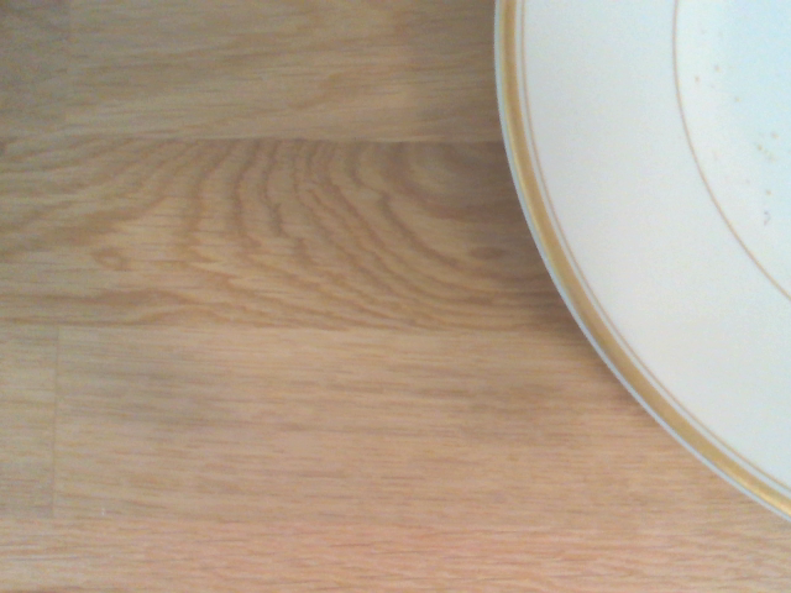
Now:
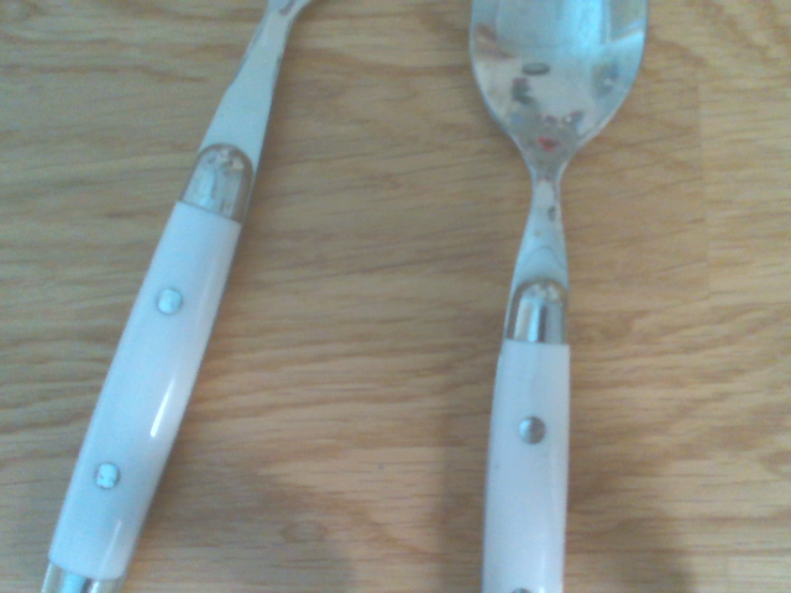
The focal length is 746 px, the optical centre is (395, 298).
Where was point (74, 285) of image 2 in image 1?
out of view
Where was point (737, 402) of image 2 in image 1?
[78, 208]
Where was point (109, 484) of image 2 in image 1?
out of view
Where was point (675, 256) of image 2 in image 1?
[41, 96]
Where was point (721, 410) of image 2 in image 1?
[65, 214]
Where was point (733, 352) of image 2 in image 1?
[78, 171]
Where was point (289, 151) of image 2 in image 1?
out of view
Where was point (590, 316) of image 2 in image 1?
out of view
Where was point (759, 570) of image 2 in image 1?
[84, 336]
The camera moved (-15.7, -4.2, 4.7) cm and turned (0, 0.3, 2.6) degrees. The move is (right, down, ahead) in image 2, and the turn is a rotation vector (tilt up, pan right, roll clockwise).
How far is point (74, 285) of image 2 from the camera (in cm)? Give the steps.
Same point in image 1: out of view, so can't triangulate
Estimated depth ≈ 15.7 cm
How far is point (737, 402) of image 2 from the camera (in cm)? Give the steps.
Same point in image 1: (78, 208)
Lens distortion: small
With the camera's turn undone = (78, 208) rotated by (0, -0.3, -2.6) degrees = (70, 222)
Shift in x = 70 − 737 = -667 px
Pixels from centre = 70 − 395 = -325 px
Depth = (focal length × move right − pixels from centre × move ahead) / shift = (746 × (-15.7) − (-325) × 4.7) / (-667) = (-11712.2 − (-1527.5)) / (-667) = -10184.7 / (-667) = 15.3 cm
